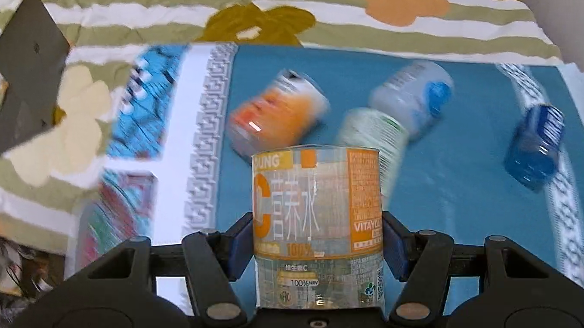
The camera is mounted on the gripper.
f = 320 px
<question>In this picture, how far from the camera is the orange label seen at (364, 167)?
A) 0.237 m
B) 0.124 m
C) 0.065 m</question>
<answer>B</answer>
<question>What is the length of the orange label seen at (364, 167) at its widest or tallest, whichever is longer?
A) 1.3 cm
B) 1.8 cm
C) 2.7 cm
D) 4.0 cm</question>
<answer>D</answer>
